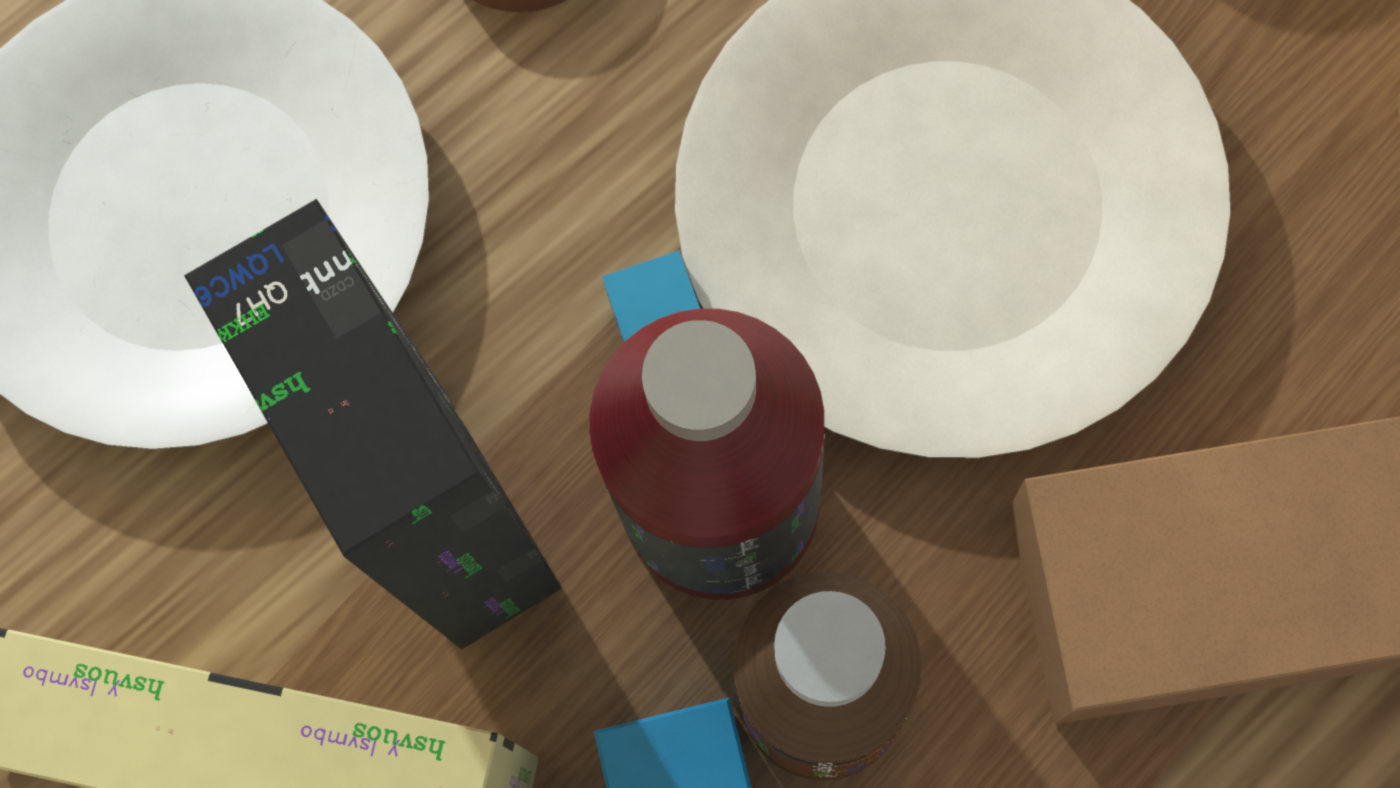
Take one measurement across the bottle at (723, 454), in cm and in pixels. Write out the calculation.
True size ~ 6.5 cm
Endpoints: (594, 454), (822, 454)
Size in the image = 822 - 594 = 228 px
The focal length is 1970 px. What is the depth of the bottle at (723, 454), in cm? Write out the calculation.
Depth = focal length * true size / size in the image = 1970 * 6.5 / 228 = 56.2 cm
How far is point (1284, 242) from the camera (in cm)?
69.7
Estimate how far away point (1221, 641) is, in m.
0.616
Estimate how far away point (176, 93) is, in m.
0.729
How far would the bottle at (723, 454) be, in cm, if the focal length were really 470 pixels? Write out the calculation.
Depth = focal length * true size / size in the image = 470 * 6.5 / 228 = 13.4 cm
